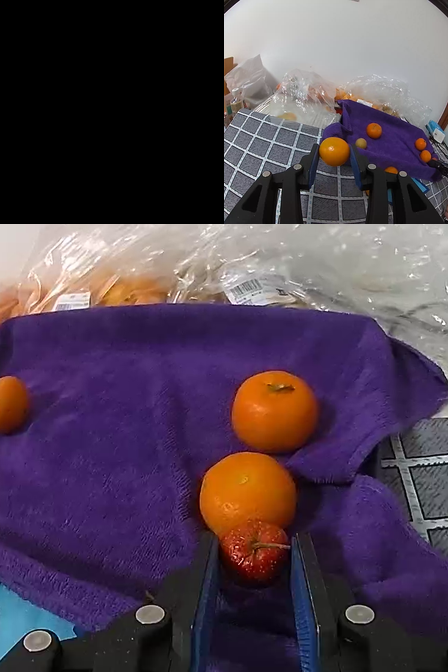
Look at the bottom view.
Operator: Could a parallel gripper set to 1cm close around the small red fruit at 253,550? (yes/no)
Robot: no
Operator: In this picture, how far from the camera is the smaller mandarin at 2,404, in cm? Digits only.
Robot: 20
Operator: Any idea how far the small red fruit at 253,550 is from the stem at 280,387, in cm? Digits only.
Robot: 9
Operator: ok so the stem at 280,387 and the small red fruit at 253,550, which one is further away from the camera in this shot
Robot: stem
